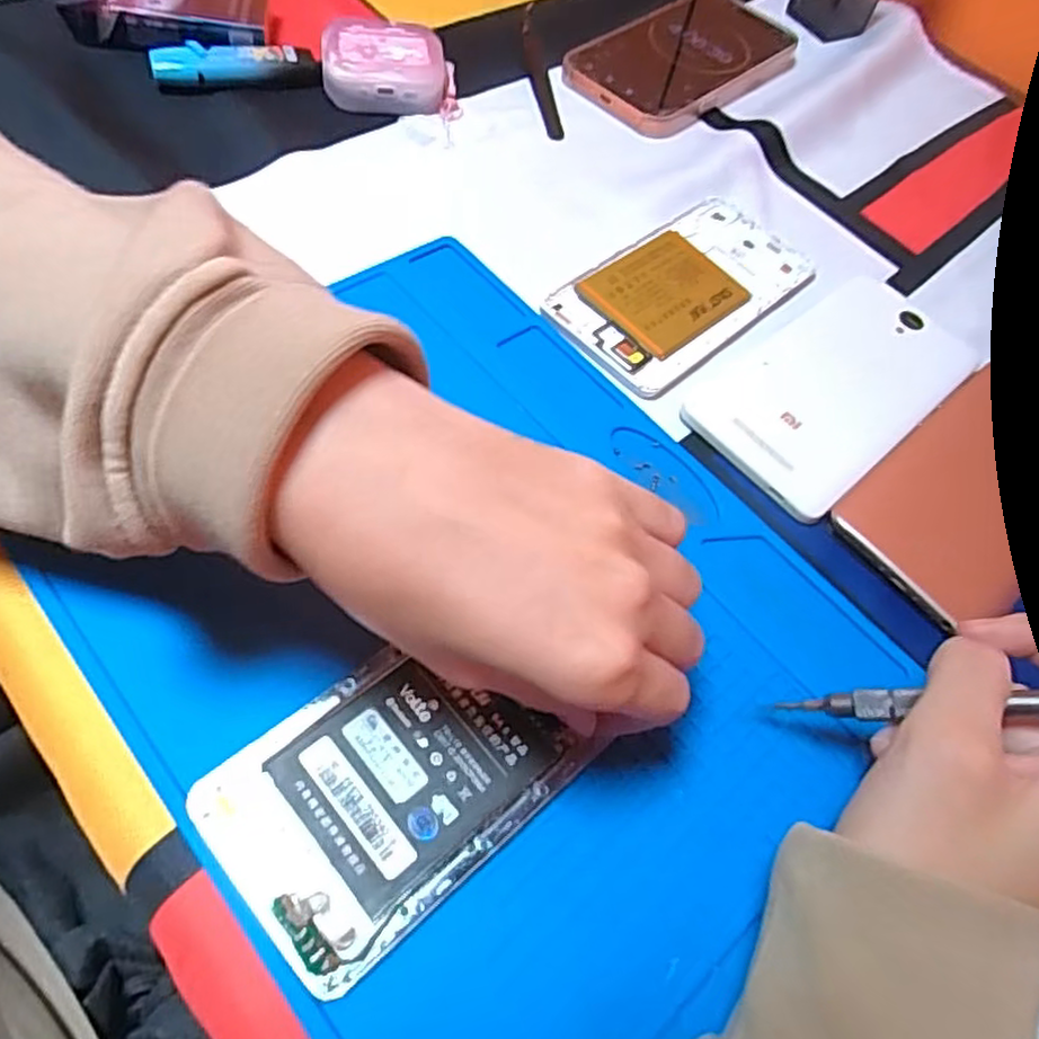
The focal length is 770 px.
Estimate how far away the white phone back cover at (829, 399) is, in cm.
35.1
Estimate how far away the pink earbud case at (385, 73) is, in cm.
42.0
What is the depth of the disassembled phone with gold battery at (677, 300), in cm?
37.3
